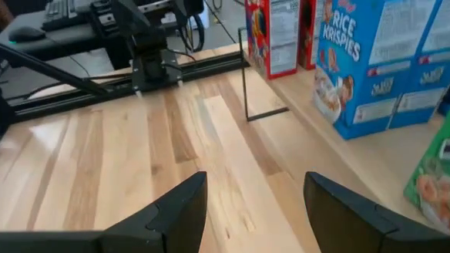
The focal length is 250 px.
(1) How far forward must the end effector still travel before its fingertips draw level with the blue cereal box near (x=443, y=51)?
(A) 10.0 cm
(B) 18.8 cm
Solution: (A)
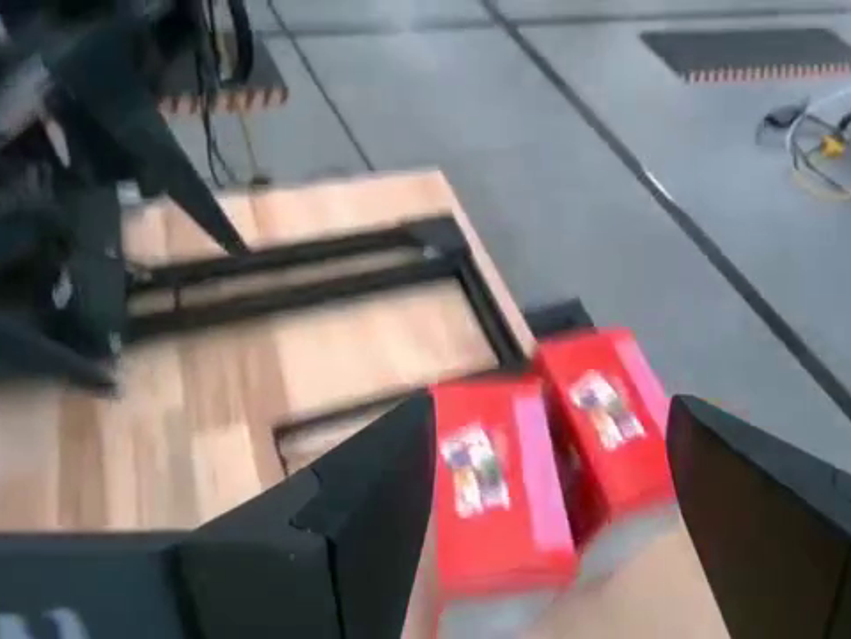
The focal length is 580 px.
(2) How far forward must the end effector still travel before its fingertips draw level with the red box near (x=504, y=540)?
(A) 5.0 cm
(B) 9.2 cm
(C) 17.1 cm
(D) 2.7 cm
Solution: (A)
